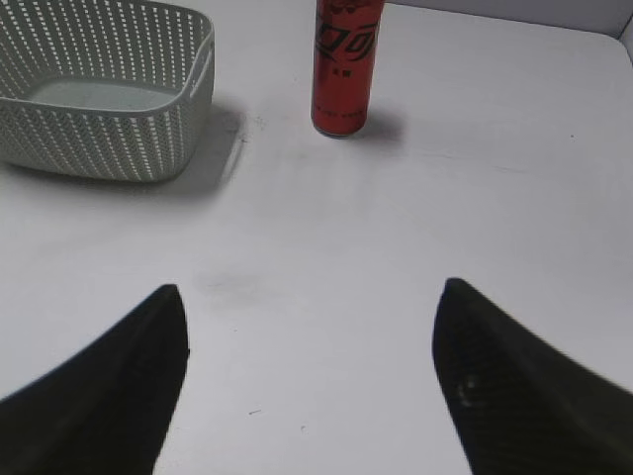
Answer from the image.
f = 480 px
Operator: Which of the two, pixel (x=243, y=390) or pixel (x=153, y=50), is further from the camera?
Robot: Pixel (x=153, y=50).
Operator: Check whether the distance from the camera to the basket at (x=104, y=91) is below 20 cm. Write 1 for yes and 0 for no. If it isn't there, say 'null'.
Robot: 0
